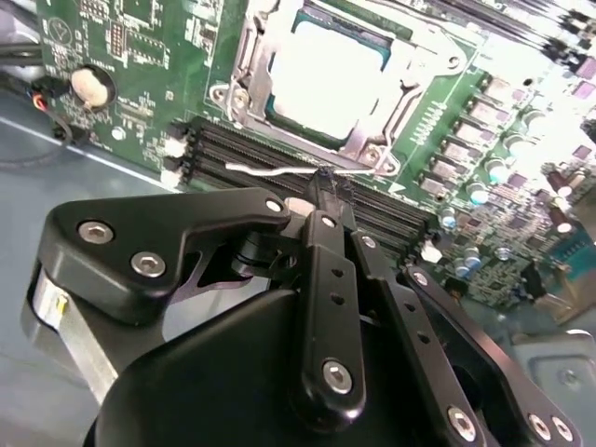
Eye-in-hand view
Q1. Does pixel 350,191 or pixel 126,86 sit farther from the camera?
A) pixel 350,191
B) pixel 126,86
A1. B) pixel 126,86

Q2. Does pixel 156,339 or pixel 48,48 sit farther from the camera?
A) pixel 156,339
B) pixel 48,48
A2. B) pixel 48,48

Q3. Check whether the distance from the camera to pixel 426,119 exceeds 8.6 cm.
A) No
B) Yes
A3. B) Yes

